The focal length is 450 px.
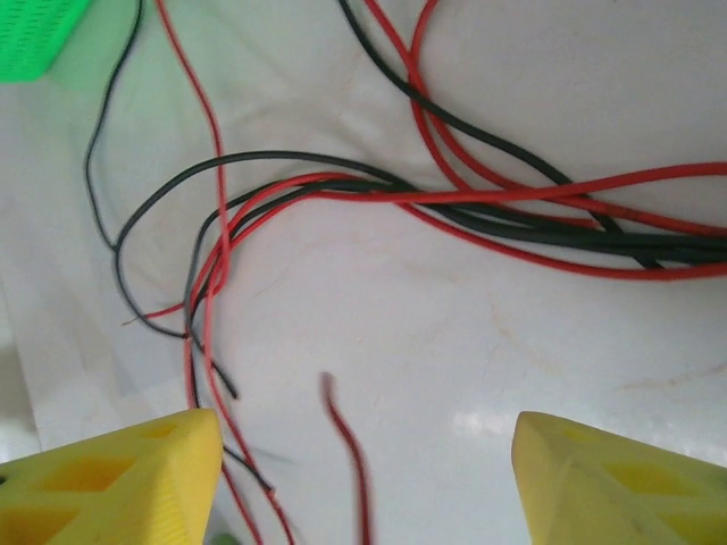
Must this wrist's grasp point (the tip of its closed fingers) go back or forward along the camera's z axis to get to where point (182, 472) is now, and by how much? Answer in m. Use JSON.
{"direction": "back", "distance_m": 0.017}

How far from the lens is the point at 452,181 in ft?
0.497

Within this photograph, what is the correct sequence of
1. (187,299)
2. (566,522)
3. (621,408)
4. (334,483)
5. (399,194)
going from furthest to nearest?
(187,299), (334,483), (399,194), (621,408), (566,522)

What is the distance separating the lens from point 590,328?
13.4 cm

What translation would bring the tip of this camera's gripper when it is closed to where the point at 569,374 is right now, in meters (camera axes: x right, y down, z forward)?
(0.064, -0.002, 0.046)

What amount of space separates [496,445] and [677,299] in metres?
0.078

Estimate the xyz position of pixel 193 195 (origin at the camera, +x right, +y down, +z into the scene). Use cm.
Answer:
(-9.3, -4.3, 24.8)

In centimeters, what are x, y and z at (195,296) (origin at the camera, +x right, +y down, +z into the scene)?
(-9.5, 1.4, 25.7)

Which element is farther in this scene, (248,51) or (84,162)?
(84,162)

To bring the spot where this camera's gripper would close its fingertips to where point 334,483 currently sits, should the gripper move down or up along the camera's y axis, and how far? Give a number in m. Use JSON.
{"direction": "down", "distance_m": 0.070}

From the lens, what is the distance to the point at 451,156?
0.152 meters

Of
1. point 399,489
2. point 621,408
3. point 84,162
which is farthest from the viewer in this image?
point 84,162

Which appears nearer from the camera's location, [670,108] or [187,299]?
[670,108]

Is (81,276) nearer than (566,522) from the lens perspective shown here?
No

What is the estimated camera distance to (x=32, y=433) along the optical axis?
1.925 ft

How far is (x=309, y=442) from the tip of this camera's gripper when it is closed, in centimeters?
14.3

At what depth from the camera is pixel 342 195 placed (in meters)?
0.180

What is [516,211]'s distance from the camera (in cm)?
13.9

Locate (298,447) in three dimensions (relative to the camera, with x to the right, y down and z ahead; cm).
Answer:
(-3.3, 9.1, 23.1)

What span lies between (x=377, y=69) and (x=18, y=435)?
2.219 ft

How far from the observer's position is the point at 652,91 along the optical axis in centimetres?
11.5

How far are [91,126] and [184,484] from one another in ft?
1.025

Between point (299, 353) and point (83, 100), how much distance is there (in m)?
0.247

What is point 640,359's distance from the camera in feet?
0.418

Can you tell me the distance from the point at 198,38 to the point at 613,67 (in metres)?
0.192

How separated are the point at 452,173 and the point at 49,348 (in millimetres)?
473

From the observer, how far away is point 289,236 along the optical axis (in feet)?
0.679
